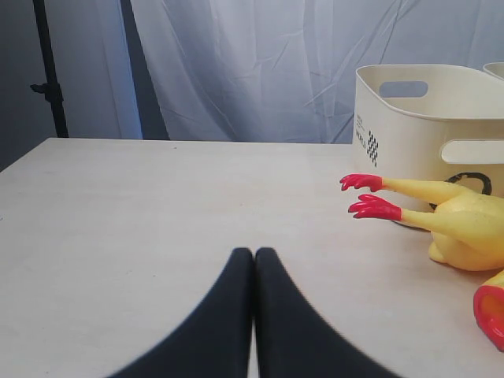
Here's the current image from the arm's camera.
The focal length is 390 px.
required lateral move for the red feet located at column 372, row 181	right
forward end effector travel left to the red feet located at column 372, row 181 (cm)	26.2
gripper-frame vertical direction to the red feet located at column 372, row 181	down
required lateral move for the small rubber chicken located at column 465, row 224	right
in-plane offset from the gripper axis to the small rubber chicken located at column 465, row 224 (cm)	right by 19.1 and down by 9.7
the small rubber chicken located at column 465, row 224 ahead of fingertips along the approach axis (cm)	21.3
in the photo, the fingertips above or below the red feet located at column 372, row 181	below
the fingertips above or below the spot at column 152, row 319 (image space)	above
